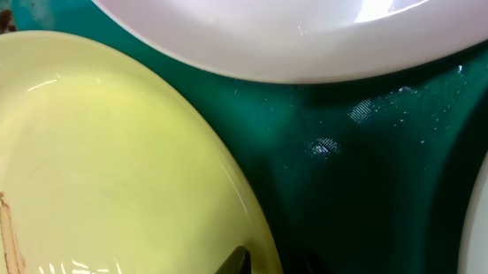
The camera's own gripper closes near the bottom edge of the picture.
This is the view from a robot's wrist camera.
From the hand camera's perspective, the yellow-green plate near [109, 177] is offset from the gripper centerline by 16 millimeters up.
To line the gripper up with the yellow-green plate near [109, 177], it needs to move 66 millimeters to the left.
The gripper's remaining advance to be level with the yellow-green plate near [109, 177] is 29 millimeters.
